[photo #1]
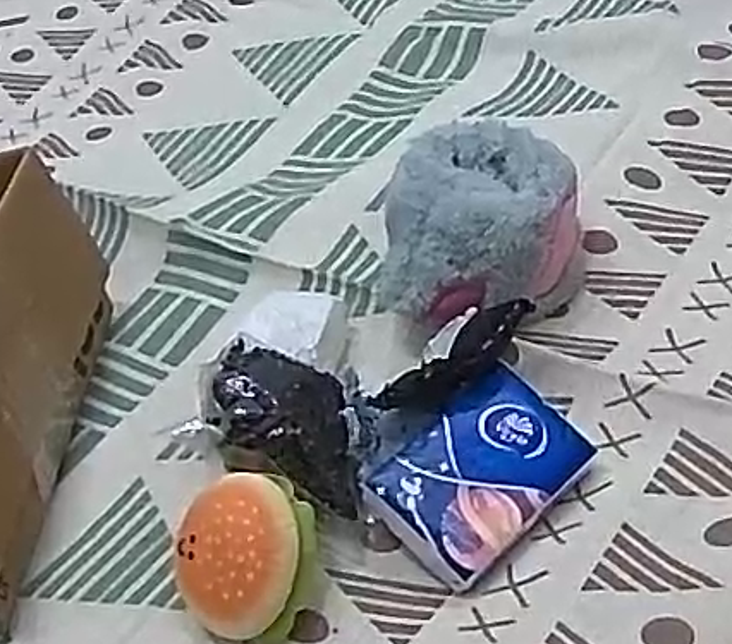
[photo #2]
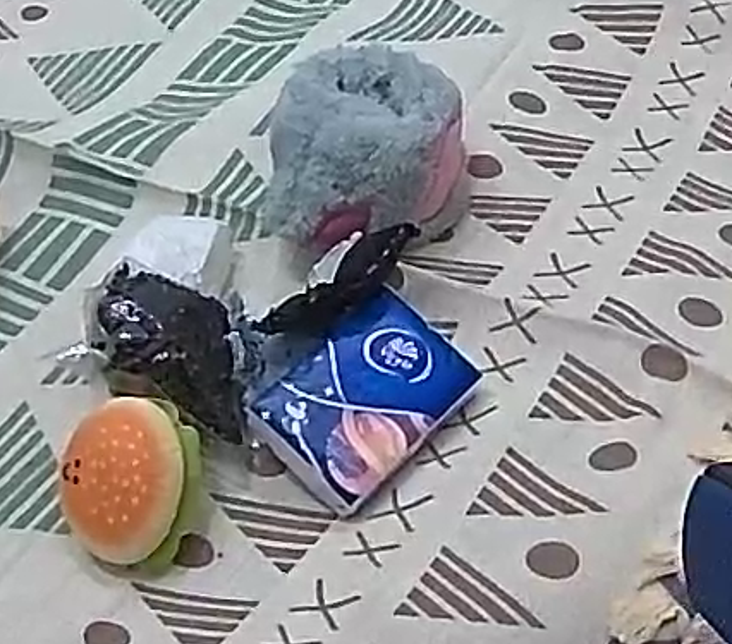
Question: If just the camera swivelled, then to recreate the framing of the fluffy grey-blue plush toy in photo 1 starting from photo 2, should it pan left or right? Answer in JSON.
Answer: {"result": "left"}

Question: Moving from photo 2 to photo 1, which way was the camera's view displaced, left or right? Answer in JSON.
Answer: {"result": "left"}

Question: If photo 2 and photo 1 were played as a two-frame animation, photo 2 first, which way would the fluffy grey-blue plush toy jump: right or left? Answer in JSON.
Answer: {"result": "right"}

